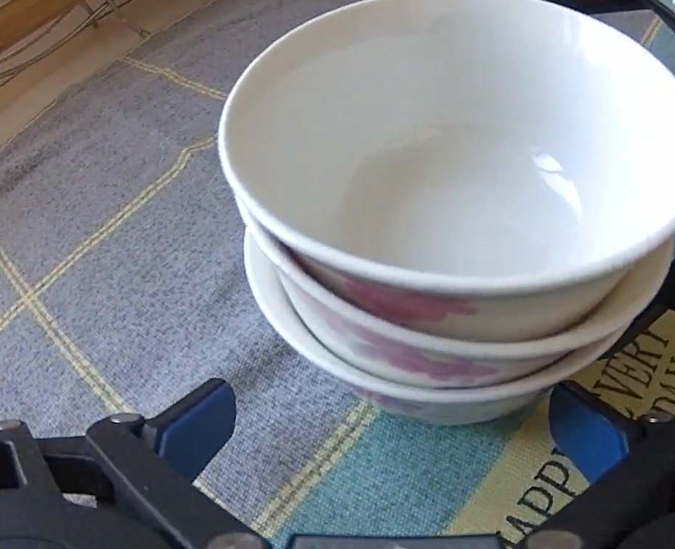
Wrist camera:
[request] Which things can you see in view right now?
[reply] Stacked bowls, patterned cloth, gripper fingers
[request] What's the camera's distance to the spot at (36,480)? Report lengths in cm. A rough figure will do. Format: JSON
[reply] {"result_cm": 7}
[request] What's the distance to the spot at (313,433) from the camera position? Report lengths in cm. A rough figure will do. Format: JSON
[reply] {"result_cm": 16}
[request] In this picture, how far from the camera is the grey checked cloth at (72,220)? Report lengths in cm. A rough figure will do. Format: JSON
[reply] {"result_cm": 25}
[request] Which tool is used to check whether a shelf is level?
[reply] A spirit level
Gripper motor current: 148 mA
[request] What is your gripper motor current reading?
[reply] 148 mA
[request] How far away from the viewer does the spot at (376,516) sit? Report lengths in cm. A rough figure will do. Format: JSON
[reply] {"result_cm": 14}
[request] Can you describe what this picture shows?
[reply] Three white bowls with pink floral patterns are stacked on a patterned cloth, with the gripper's two blue-padded black fingers in front of them.
